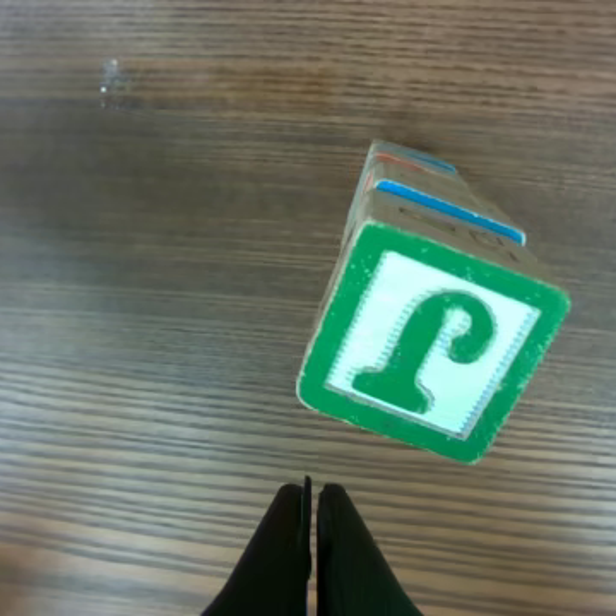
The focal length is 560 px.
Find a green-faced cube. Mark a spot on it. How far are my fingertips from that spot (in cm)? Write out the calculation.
Where the fingertips would meet: at (311, 510), depth ≈ 9.5 cm
Green-faced cube: at (445, 307), depth ≈ 7.4 cm
Forward = object depth - fingertip depth = 7.4 - 9.5 = -2.1 cm
Right of the fingertips ≈ 1.8 cm
Down from the fingertips ≈ -3.5 cm
Straight-line distance = √(forward² + right² + down²) = √((-2.1)² + 1.8² + (-3.5)²) = 4.5 cm
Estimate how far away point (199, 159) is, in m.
0.221
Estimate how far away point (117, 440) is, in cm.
27.4
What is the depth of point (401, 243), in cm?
7.2
